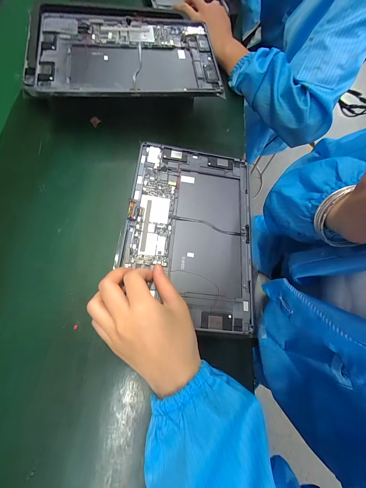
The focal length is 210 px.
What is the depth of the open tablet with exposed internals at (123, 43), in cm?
32.1
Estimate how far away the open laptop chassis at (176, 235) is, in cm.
28.3
